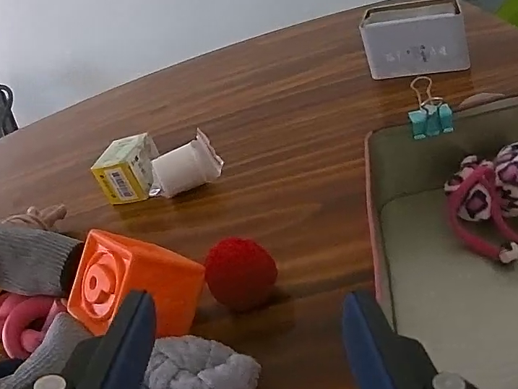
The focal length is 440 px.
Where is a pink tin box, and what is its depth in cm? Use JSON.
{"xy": [376, 242], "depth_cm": 18.2}
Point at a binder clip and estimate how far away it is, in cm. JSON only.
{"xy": [430, 119], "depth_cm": 24.0}
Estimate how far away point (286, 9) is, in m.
1.813
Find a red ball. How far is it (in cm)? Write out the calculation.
Pixel: (240, 271)
Edge pixels: (232, 236), (250, 310)
Apparent size = sqrt((250 - 232)**2 + (310 - 236)**2) = 76 px
Physical size ~ 4.4 cm
Depth = focal length * physical size / apparent size = 440 * 4.4 / 76 = 25.5 cm
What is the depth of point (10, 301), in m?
0.295
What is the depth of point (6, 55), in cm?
204.8
